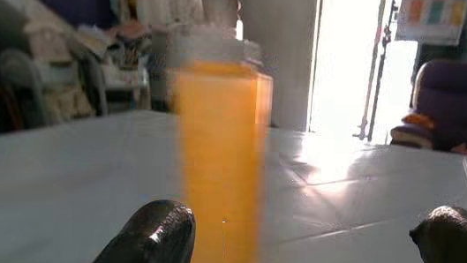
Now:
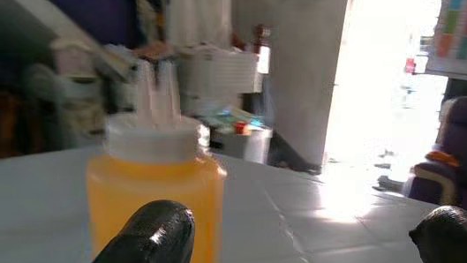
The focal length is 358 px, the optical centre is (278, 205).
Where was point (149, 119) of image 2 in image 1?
moved
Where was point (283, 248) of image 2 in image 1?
[278, 183]
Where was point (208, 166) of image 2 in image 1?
moved
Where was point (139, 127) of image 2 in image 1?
moved
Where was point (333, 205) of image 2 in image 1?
[318, 152]
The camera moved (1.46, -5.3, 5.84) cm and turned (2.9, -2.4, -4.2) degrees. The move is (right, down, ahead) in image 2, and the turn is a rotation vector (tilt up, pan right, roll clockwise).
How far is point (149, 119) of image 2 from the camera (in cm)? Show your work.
Same point in image 1: it moved, so can't triangulate
Estimated depth ≈ 13.8 cm
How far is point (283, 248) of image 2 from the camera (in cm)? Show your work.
Same point in image 1: (278, 183)
Lens distortion: small
With the camera's turn undone = (278, 183) rotated by (-2.9, 2.4, 4.2) degrees = (294, 202)
Parallax in y = 202 − 248 = -46 px
Pixels from centre = 202 − 205 = -3 px
Depth = (focal length × move down − pixels from centre × move ahead) ÷ parallax = (358 × (-5.3) − (-3) × 5.84) ÷ (-46) = (-1897.4 − (-17.52)) ÷ (-46) = -1879.88 ÷ (-46) = 40.9 cm
